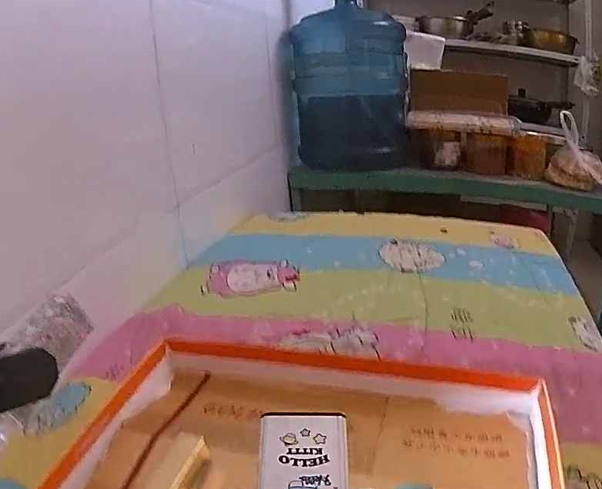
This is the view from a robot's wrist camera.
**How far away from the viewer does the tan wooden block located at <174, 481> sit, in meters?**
0.238m

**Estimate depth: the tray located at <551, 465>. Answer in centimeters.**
22.6cm

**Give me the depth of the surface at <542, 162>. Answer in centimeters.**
101.1cm

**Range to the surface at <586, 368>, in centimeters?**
35.4cm

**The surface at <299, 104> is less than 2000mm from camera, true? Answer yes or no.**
yes

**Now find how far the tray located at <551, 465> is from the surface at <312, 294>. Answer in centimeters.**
31.8cm

